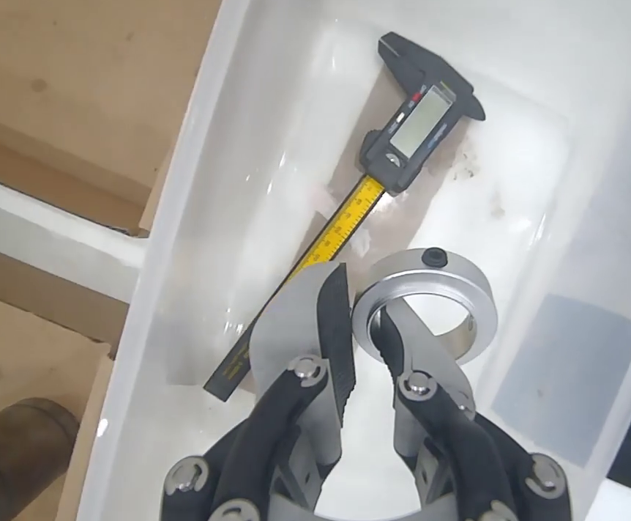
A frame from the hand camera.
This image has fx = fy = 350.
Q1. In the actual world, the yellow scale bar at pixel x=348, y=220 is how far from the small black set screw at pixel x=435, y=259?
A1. roughly 9.0 centimetres

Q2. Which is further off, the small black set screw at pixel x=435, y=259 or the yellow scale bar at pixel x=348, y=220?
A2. the yellow scale bar

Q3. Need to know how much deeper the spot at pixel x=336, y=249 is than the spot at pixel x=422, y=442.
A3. roughly 12.4 centimetres

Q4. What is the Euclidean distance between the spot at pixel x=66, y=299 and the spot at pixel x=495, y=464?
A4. roughly 20.4 centimetres

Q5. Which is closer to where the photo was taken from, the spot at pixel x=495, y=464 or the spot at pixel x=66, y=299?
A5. the spot at pixel x=495, y=464

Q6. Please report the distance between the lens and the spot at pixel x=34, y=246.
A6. roughly 21.7 centimetres

